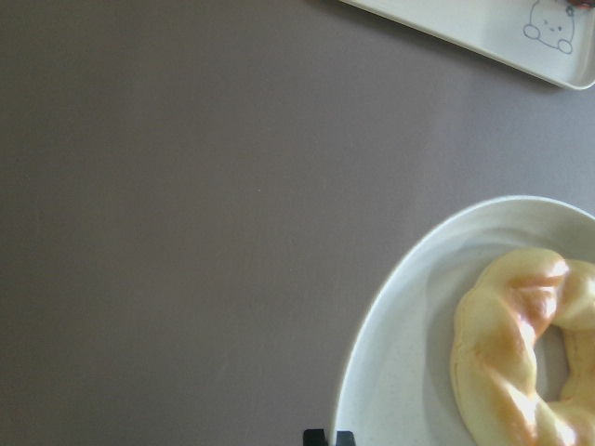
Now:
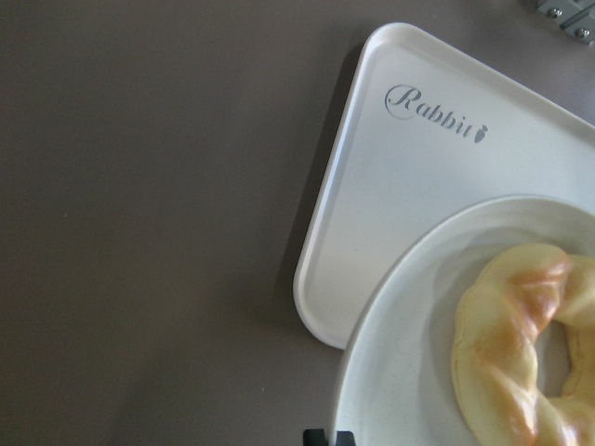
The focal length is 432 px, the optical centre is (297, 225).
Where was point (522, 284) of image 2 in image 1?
moved
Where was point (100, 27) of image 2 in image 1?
out of view
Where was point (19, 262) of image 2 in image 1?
out of view
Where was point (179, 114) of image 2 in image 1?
out of view
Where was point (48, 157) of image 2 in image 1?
out of view
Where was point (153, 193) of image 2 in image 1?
out of view
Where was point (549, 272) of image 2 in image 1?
moved
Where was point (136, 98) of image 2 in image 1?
out of view
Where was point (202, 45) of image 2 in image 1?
out of view
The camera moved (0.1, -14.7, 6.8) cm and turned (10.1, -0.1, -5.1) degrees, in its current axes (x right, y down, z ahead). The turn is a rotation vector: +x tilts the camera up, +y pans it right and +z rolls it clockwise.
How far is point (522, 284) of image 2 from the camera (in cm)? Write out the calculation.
Match in image 1: it moved, so can't triangulate
Estimated depth: about 18.0 cm
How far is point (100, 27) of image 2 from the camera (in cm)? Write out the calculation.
Match in image 1: out of view, so can't triangulate
Estimated depth: about 26.1 cm
